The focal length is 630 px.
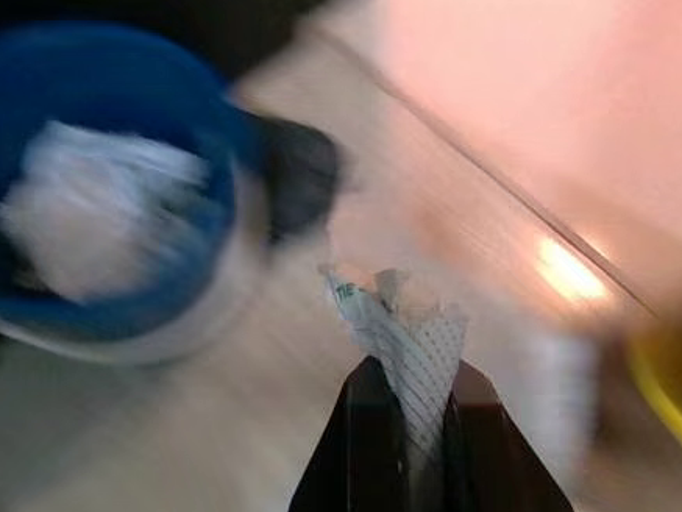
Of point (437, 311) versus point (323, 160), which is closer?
point (437, 311)

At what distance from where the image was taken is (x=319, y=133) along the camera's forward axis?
893 mm

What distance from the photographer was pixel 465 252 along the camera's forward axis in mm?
844

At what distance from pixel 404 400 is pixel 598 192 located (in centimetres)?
87.6

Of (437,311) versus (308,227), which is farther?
(308,227)

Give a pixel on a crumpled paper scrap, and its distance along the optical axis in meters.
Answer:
[404,339], 0.080 meters

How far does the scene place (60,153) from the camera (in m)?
0.679

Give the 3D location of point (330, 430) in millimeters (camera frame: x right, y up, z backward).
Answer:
(-1, -21, -77)

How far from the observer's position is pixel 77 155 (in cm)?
68.5

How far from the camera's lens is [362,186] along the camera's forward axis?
865mm

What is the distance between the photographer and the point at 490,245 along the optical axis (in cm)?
85.4

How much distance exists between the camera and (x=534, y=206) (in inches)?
35.39

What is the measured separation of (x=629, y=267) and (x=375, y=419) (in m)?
0.838

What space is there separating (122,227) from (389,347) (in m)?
0.613

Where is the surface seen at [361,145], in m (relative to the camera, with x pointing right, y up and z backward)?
(0.029, 0.153, -0.896)

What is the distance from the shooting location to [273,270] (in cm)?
78.6

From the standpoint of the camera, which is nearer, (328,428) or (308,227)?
(328,428)

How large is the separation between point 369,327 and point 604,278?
84.2 cm
